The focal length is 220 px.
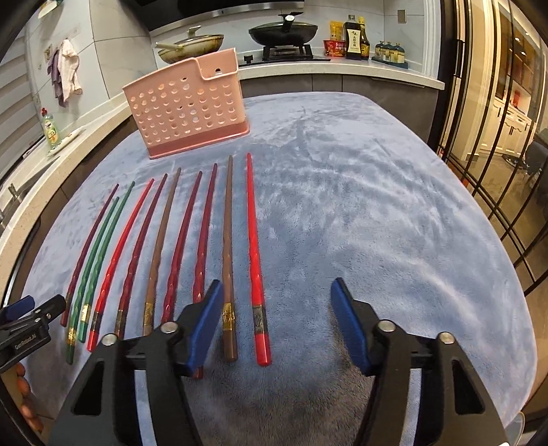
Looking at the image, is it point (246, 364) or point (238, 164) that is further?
point (238, 164)

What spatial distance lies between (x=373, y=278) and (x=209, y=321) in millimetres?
113

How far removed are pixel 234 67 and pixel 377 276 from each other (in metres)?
0.343

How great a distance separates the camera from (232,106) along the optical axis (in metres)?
0.293

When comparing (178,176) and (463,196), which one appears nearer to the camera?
(463,196)

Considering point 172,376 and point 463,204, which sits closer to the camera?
point 172,376

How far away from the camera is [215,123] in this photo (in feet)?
0.999

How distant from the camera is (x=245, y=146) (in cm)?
29.6

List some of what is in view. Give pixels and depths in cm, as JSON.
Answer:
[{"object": "brown chopstick", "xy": [227, 261], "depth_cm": 16.5}]

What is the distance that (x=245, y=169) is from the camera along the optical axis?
25.3 centimetres

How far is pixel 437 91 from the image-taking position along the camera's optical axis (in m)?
0.661

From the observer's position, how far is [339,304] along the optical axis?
0.328 feet

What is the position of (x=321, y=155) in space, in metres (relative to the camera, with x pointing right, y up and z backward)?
(0.058, 0.082, -0.255)

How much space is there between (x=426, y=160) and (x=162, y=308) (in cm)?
34.5

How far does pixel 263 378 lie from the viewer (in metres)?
0.106

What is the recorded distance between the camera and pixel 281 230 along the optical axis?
18.2 centimetres

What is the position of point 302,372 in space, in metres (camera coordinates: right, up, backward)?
(0.016, -0.087, -0.106)

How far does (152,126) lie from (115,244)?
203 millimetres
